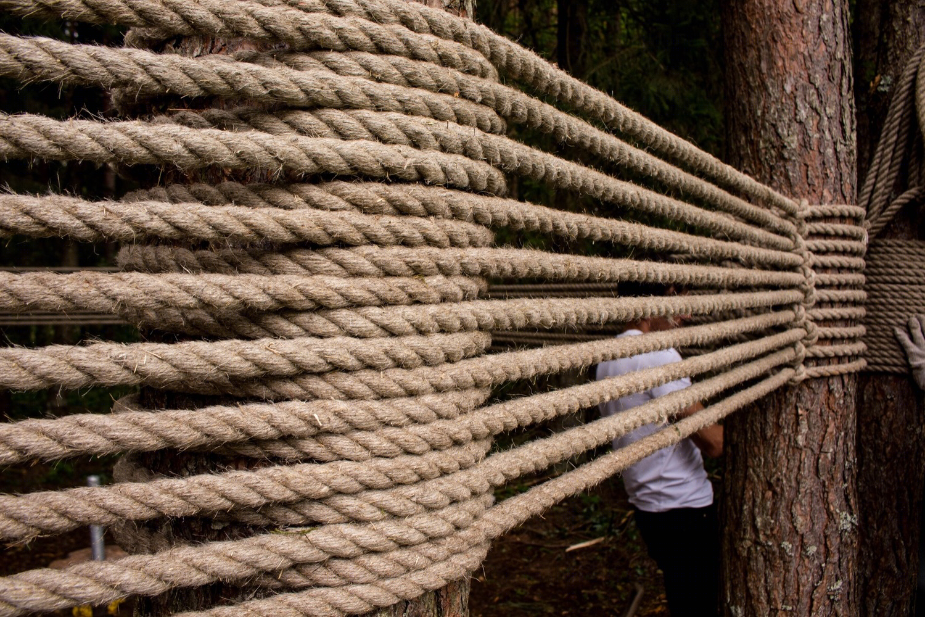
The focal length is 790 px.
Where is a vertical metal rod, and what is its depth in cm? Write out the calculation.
Location: (96, 530)
Opposite edges: (92, 476), (99, 561)
Size in pixels = sqrt((99 - 92)**2 + (561 - 476)**2) = 85 px
True size ~ 21.5 cm
Depth = focal length * true size / size in pixels = 790 * 21.5 / 85 = 199.8 cm
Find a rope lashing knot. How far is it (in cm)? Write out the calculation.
Location: (805, 290)
Opposite edges: (803, 199), (803, 378)
Size in pixels = 378 - 199 = 179 px
True size ~ 42.9 cm
Depth = focal length * true size / size in pixels = 790 * 42.9 / 179 = 189.3 cm
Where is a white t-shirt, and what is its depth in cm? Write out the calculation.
Location: (667, 463)
Opposite edges: (624, 333), (676, 507)
Size in pixels = sqrt((676 - 624)**2 + (507 - 333)**2) = 182 px
True size ~ 60.1 cm
Depth = focal length * true size / size in pixels = 790 * 60.1 / 182 = 260.9 cm
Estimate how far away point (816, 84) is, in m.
1.949
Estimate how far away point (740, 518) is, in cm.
200.2
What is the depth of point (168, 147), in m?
1.041
